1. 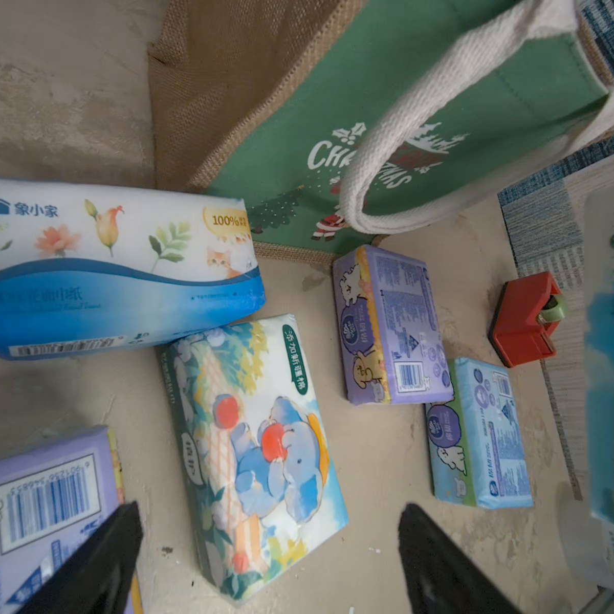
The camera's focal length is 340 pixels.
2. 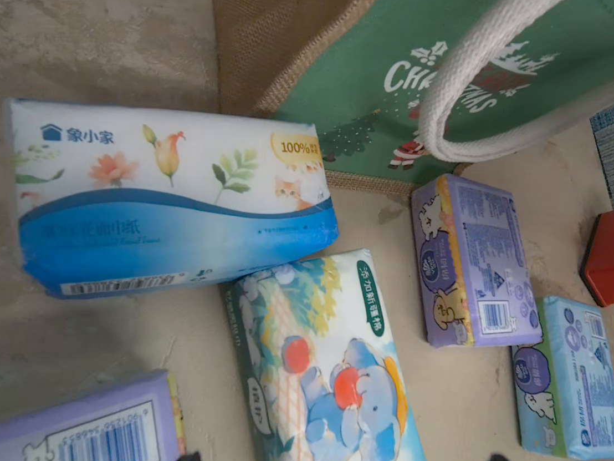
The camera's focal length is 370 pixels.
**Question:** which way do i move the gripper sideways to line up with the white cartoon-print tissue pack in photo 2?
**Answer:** Left

